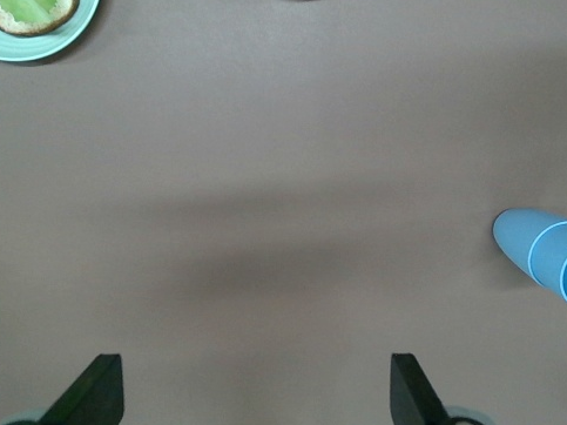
**Question:** What distance separates the spot at pixel (x=397, y=369) from the camera? Measure in mm.
**Answer:** 141 mm.

**Question:** which of the spot at pixel (x=476, y=136) and the spot at pixel (x=102, y=423) does the camera see from farther away
**Answer:** The spot at pixel (x=476, y=136).

**Question:** What is the Euclidean distance between the spot at pixel (x=102, y=423) and the spot at pixel (x=161, y=157)? Measure in mm.
**Answer:** 426 mm.

**Question:** Need depth of the spot at pixel (x=561, y=204) from the camera. Measure in mm.
**Answer:** 575 mm.

**Question:** How much distance separates the camera from the spot at pixel (x=161, y=157)? Measure in mm.
**Answer:** 535 mm.

**Question:** dist the spot at pixel (x=561, y=204) to the spot at pixel (x=156, y=234)? Measure in mm.
**Answer:** 512 mm.

**Question:** how far away is the spot at pixel (x=156, y=234) from the camera in this shot
Measure in mm.
**Answer:** 559 mm.

**Question:** Camera-to-spot at pixel (x=236, y=196) range? Measure in mm.
**Answer:** 551 mm.

